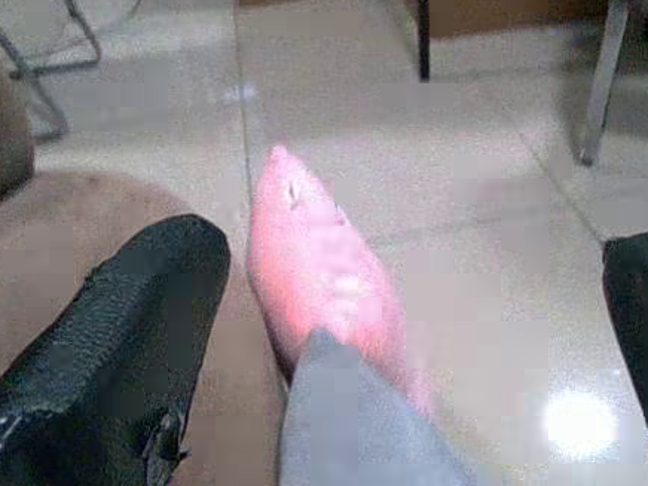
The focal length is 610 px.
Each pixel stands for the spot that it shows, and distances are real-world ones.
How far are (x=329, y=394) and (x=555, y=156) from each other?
840 mm

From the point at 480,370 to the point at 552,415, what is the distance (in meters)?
0.102

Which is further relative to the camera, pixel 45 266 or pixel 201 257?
pixel 45 266

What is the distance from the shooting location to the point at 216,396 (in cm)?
41.2

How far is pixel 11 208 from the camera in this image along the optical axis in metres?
0.586

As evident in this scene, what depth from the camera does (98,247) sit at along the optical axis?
0.511 meters

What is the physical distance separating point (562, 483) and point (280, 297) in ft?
1.378

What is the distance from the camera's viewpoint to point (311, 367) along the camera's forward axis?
41.6cm

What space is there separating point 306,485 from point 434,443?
0.084 metres

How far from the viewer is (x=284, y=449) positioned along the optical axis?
0.391 m

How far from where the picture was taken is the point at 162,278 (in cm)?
7.8

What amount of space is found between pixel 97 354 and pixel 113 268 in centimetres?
1.8

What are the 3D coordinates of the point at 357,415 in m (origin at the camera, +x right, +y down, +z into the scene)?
(0.021, 0.105, 0.381)

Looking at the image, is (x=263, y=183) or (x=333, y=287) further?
(x=263, y=183)

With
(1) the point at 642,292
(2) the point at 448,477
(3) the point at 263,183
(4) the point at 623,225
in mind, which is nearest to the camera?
(1) the point at 642,292

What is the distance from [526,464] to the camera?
70.3 cm

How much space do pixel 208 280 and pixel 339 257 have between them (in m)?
0.424

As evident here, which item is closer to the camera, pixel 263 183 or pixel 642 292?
pixel 642 292

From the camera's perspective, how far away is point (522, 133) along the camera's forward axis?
114.2 centimetres

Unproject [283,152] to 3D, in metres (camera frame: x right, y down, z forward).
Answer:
(-0.042, -0.095, 0.633)

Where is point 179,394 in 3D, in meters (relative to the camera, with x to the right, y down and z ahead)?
(-0.019, 0.020, 0.082)

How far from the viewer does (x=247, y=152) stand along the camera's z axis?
1.216 m

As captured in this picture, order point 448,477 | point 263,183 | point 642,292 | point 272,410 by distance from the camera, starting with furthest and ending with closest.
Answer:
1. point 263,183
2. point 272,410
3. point 448,477
4. point 642,292
